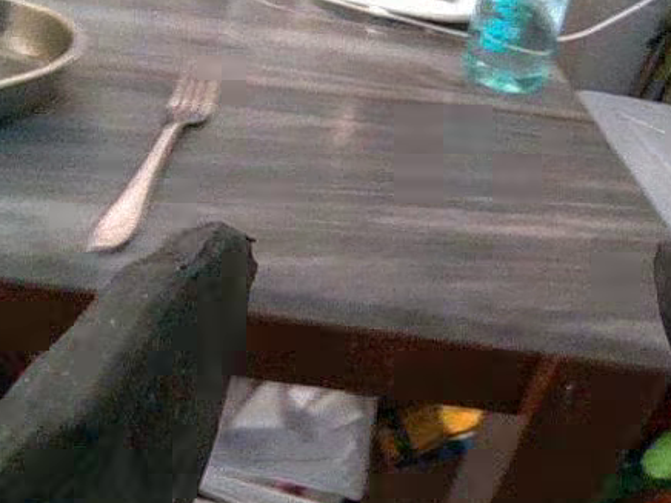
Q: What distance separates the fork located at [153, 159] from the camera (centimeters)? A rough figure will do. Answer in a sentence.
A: The fork located at [153, 159] is at a depth of 31 centimeters.
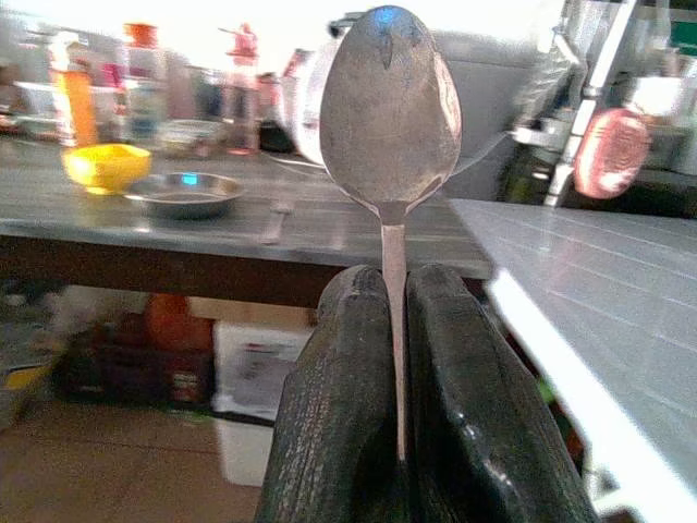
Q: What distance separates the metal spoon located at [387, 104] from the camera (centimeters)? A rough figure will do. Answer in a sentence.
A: The metal spoon located at [387, 104] is at a depth of 12 centimeters.
